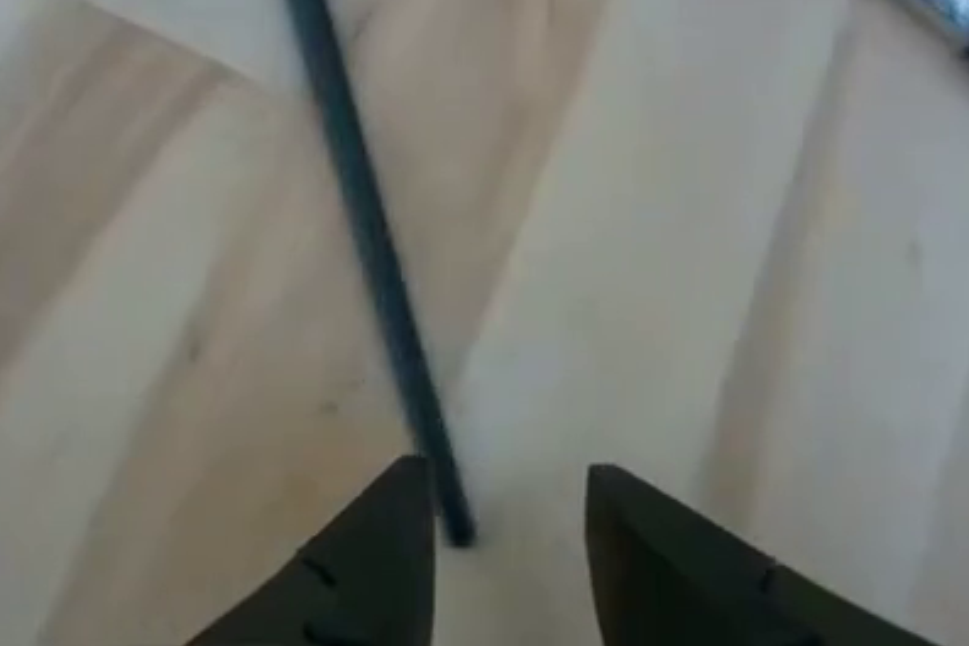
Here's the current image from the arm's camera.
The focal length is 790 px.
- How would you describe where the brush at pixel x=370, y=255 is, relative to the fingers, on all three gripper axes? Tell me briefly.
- Go 2.2 centimetres left, 2.8 centimetres up and 2.5 centimetres forward.
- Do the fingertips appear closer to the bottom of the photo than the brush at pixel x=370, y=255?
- Yes.
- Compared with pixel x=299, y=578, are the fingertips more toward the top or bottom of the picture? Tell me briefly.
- The fingertips are closer to the top edge than pixel x=299, y=578.
